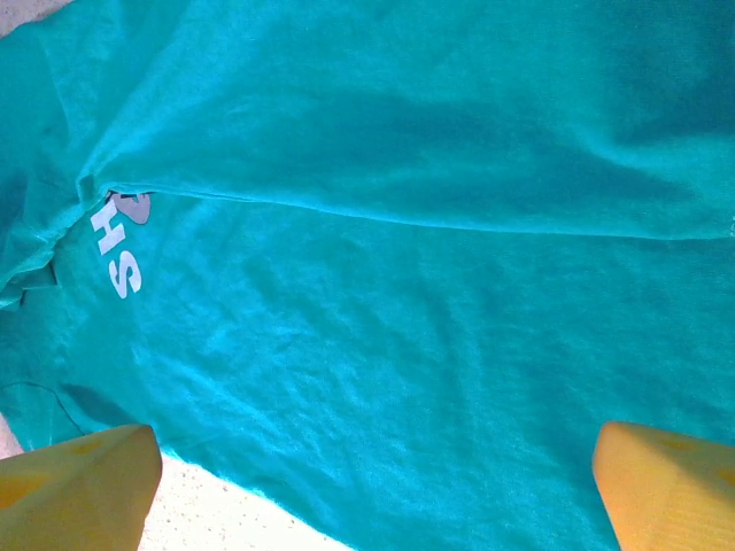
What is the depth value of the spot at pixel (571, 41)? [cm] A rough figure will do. 14
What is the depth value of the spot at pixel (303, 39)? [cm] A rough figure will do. 19
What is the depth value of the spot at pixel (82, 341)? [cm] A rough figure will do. 33
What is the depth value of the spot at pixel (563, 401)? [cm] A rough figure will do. 16
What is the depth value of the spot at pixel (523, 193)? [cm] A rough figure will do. 16
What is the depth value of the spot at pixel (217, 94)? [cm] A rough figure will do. 22
